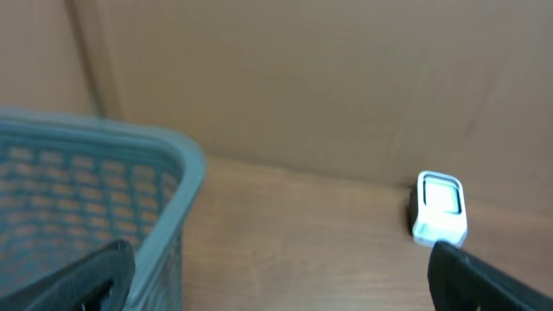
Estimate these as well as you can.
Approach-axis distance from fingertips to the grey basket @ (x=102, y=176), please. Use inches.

7.2 inches

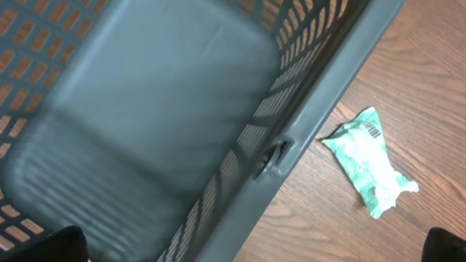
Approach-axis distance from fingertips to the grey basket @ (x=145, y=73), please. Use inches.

13.3 inches

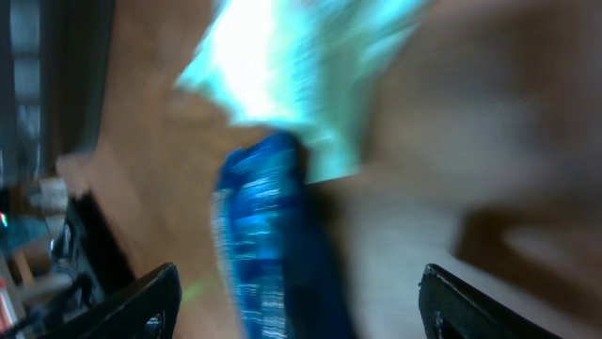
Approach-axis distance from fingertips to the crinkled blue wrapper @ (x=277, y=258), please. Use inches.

0.7 inches

